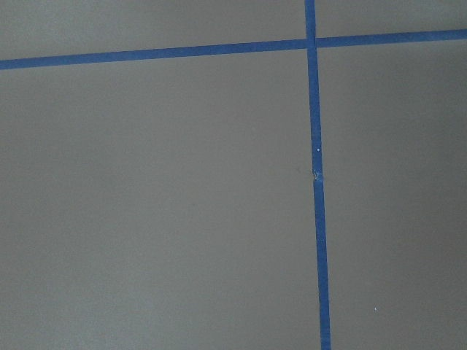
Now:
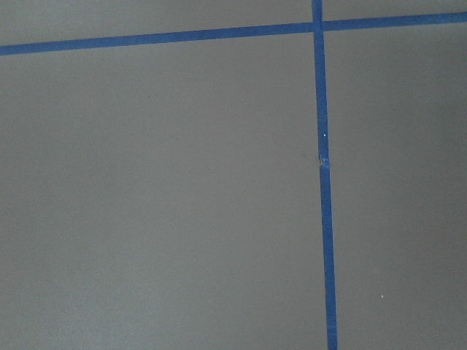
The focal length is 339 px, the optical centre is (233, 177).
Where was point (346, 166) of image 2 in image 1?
[339, 180]
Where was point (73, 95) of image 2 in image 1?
[70, 109]
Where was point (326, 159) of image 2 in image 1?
[320, 173]
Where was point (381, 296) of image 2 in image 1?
[375, 309]
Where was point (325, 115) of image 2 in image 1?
[318, 130]
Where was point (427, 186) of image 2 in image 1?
[420, 200]
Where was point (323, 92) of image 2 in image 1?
[317, 107]
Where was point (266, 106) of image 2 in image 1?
[261, 121]
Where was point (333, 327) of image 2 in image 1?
[327, 339]
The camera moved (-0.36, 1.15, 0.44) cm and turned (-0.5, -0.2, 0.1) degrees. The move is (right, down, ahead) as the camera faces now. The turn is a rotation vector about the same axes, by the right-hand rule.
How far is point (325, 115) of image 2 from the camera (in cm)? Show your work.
In image 1: (318, 130)
Lens distortion: small
With the camera's turn undone = (318, 130) rotated by (0.5, 0.2, -0.1) degrees = (319, 127)
Disparity in y = 127 - 115 = 12 px
Pixels from centre = 127 - 177 = -50 px
Depth = (focal length * move down - pixels from centre * move ahead) / disparity = (339 * 1.15 - (-50) * 0.44) / 12 = (389.85 - (-22)) / 12 = 411.85 / 12 = 34.3 cm
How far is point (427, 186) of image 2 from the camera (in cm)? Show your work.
In image 1: (420, 200)
Lens distortion: small
With the camera's turn undone = (420, 200) rotated by (0.5, 0.2, -0.1) degrees = (421, 197)
Disparity in y = 197 - 186 = 11 px
Pixels from centre = 197 - 177 = 20 px
Depth = (focal length * move down - pixels from centre * move ahead) / disparity = (339 * 1.15 - 20 * 0.44) / 11 = (389.85 - 8.8) / 11 = 381.05 / 11 = 34.6 cm
